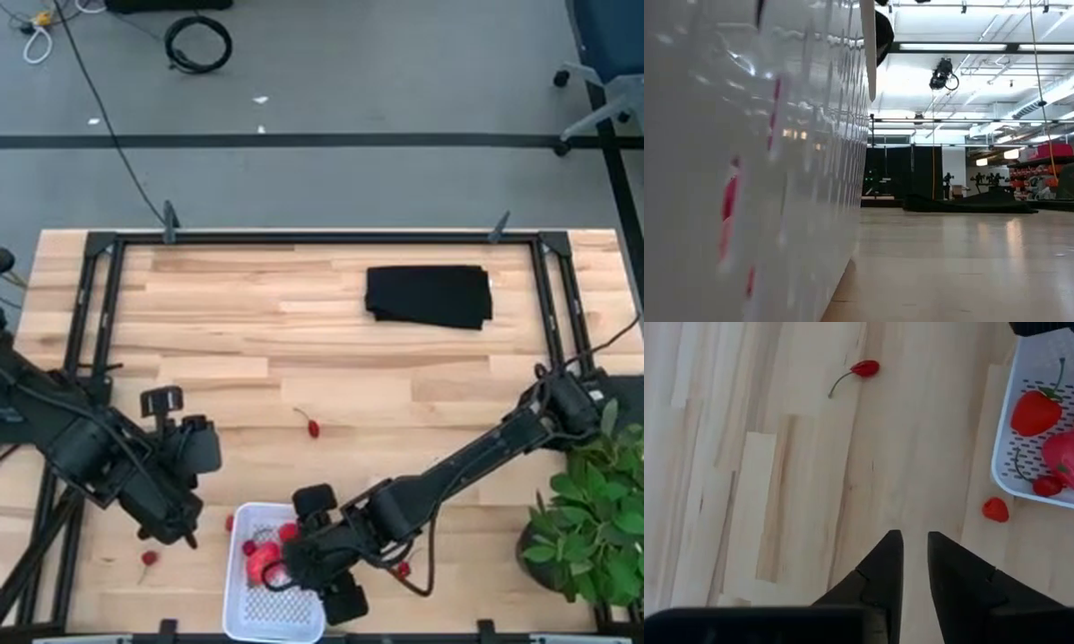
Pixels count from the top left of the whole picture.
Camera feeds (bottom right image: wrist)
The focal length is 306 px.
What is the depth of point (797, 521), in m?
0.362
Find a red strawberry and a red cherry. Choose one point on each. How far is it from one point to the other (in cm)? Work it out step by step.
Red strawberry: pixel (1035, 411), depth ~ 28.6 cm
Red cherry: pixel (865, 369), depth ~ 34.4 cm
Difference in the image plane ~ 17.7 cm
Depth difference = 34.4 - 28.6 = 5.8 cm
Total distance = sqrt(difference in the image plane**2 + depth difference**2) = sqrt(17.7**2 + 5.8**2) = 18.6 cm
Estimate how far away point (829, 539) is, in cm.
35.4
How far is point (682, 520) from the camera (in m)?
0.391
